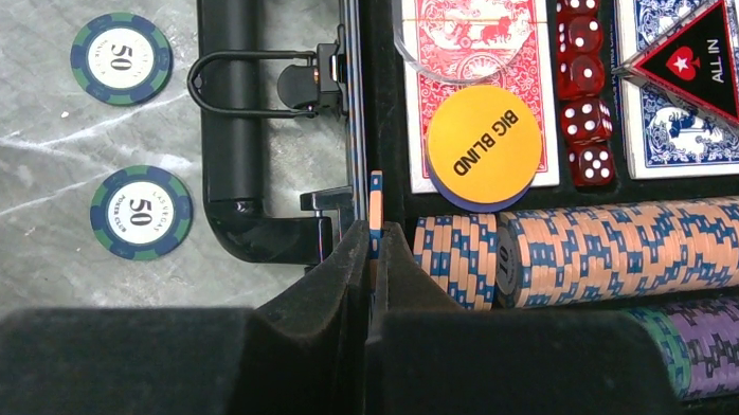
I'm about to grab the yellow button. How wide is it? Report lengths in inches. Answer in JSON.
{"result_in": 1.9}
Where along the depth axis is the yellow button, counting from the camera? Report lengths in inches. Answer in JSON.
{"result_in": 7.2}
